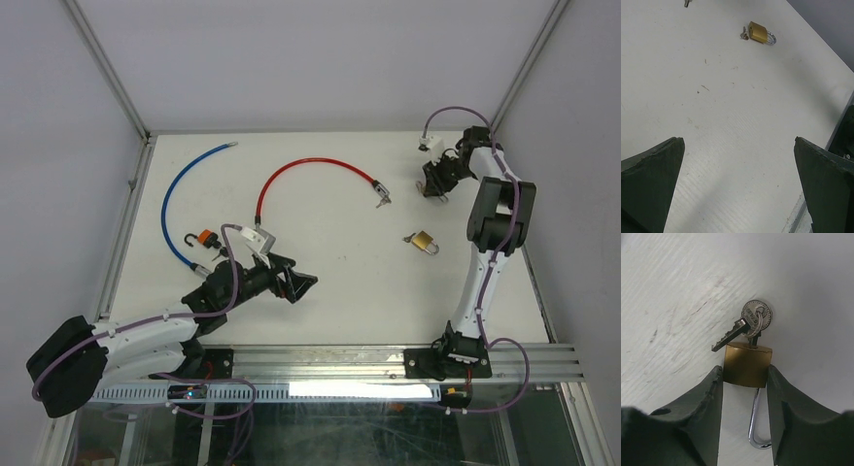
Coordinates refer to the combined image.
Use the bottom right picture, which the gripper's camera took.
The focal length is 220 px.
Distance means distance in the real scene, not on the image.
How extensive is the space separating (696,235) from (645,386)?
0.374ft

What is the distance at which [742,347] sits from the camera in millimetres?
137

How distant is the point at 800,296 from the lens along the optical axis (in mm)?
136

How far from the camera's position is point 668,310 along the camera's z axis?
15.0 centimetres

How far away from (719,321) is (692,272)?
3.6 centimetres

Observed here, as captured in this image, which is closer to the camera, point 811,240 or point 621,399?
point 811,240

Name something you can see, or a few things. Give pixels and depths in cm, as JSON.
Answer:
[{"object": "key", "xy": [753, 316], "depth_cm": 13.8}, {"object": "small brass padlock", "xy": [747, 364], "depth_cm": 13.8}]

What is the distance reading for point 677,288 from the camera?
0.145 meters

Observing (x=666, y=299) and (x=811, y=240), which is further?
(x=666, y=299)

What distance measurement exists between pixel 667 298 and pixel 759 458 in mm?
139

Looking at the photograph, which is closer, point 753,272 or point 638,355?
point 753,272

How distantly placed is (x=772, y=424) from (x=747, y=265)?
3.78 inches

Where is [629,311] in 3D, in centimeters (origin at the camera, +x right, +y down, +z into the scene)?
(-7.5, -2.7, 15.4)

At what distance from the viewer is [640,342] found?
6.27 inches

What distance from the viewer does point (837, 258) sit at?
12.7 centimetres

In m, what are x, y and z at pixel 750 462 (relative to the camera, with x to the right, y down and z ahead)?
(0.011, 0.090, 0.173)

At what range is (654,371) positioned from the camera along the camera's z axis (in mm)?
164

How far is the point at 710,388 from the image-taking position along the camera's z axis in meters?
0.102
